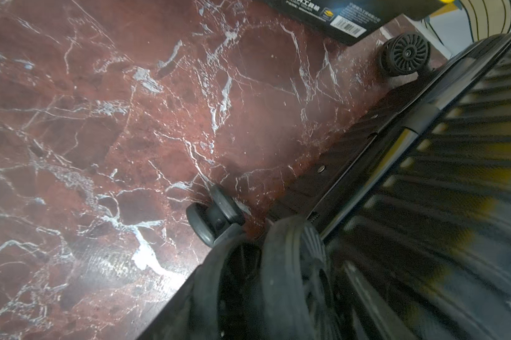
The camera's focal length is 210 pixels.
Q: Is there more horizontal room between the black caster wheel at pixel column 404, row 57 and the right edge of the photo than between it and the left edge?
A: no
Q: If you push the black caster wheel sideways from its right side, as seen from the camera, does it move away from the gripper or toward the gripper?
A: toward the gripper
